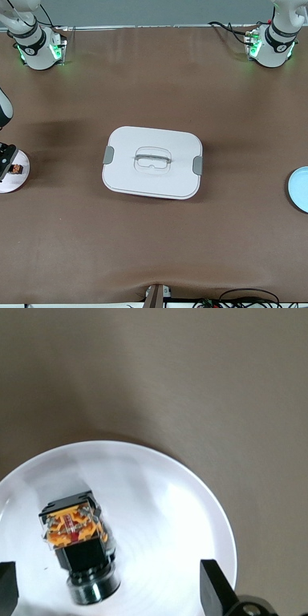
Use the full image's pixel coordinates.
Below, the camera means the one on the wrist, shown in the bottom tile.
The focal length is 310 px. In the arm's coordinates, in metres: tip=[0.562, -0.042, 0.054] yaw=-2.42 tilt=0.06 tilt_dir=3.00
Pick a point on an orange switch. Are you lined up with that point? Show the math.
Orange switch: at (78, 544)
Going straight down, the gripper lands at: (109, 527)
Error right in the image: about -0.019 m
Error up in the image: about -0.002 m
Image right, in the arm's axes = (cos(yaw), sin(yaw)) = (cos(-2.42), sin(-2.42)) = (-0.751, -0.661)
Image up, in the arm's axes = (-sin(yaw), cos(yaw)) = (0.661, -0.751)
Move = error right * image right + error up * image up = -0.019 * (-0.751, -0.661) + (-0.002) * (0.661, -0.751) = (0.013, 0.014) m
New position = tip + move = (0.562, -0.042) + (0.013, 0.014) = (0.575, -0.028) m
Length of the move = sqrt(0.013^2 + 0.014^2) = 0.019 m
Lined up (within 0.02 m)? 0.019 < 0.02, so yes
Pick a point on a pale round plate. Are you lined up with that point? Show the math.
Pale round plate: at (175, 500)
Going straight down, the gripper lands at: (109, 527)
Error right in the image: about 0.046 m
Error up in the image: about 0.018 m
Image right, in the arm's axes = (cos(yaw), sin(yaw)) = (cos(-2.42), sin(-2.42)) = (-0.751, -0.661)
Image up, in the arm's axes = (-sin(yaw), cos(yaw)) = (0.661, -0.751)
Move = error right * image right + error up * image up = 0.046 * (-0.751, -0.661) + 0.018 * (0.661, -0.751) = (-0.023, -0.044) m
New position = tip + move = (0.562, -0.042) + (-0.023, -0.044) = (0.539, -0.086) m
Length of the move = sqrt((-0.023)^2 + (-0.044)^2) = 0.050 m
Lined up (within 0.02 m)? 0.050 >= 0.02, so no
